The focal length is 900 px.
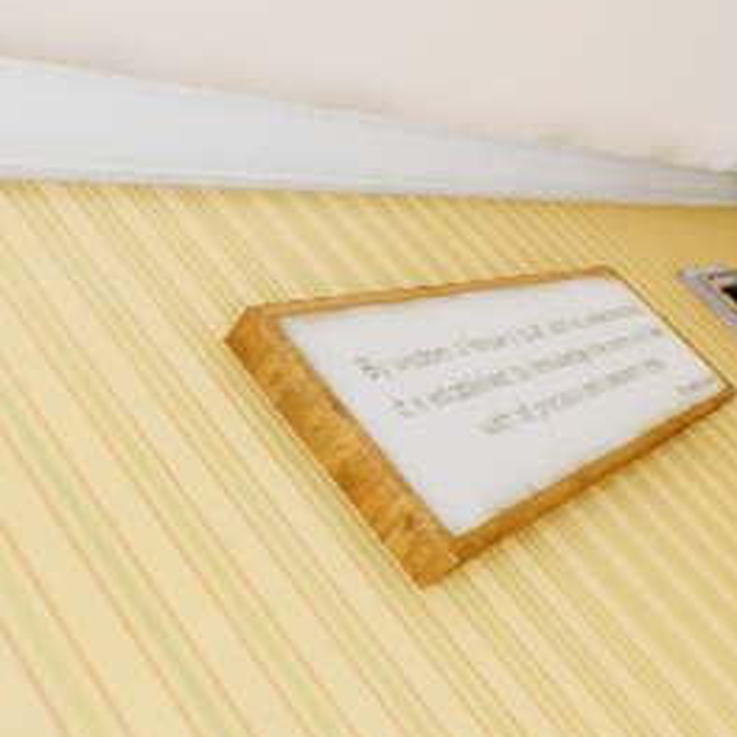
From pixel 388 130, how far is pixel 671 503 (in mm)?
1360

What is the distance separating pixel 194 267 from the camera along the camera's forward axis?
6.04 feet

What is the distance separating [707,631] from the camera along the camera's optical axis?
2.10 meters

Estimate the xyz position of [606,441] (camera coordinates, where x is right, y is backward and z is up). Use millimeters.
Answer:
(527, -2256, -181)

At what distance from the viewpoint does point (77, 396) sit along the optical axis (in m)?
1.34

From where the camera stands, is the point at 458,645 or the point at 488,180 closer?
the point at 458,645

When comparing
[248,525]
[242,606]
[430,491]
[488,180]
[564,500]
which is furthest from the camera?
[488,180]

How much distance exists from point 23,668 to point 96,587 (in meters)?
0.17

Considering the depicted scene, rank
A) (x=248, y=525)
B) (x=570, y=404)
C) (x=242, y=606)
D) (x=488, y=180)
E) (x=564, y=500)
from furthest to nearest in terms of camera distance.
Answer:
(x=488, y=180)
(x=570, y=404)
(x=564, y=500)
(x=248, y=525)
(x=242, y=606)

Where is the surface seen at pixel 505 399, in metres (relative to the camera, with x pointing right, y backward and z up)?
(0.28, -2.08, -0.08)

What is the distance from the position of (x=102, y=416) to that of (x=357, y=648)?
528mm

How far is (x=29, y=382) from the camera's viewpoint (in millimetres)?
1294

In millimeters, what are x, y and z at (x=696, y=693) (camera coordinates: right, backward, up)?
(617, -1887, -646)

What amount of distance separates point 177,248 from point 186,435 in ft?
1.82

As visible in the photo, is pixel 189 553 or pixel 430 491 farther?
pixel 430 491

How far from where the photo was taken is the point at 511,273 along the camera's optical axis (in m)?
3.02

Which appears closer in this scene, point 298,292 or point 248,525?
point 248,525

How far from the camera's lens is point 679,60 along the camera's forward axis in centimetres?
440

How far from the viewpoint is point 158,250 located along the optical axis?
1.80 metres

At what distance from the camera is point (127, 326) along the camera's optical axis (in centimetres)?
155

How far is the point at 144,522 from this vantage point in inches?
49.1

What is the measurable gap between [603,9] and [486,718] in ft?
9.06

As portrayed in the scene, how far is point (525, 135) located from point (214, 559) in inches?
117
